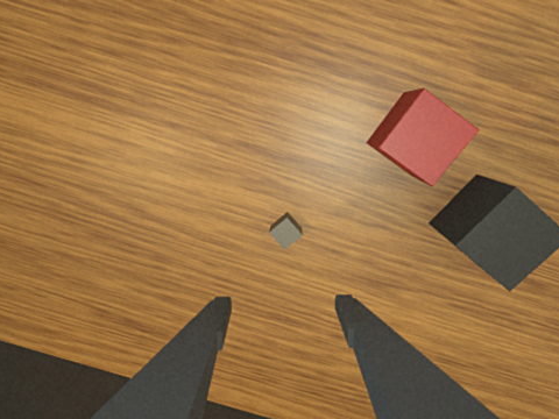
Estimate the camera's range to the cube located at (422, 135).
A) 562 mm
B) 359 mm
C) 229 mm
C)
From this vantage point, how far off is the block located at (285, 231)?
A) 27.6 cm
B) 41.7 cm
A)
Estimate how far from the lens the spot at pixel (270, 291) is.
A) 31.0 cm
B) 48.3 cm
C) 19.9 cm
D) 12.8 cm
A)
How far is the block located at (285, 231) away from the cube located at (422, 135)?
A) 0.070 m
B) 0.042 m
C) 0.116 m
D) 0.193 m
C)
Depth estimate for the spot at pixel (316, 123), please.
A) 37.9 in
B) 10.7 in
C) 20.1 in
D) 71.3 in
B)
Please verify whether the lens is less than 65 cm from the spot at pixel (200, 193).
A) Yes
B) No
A)
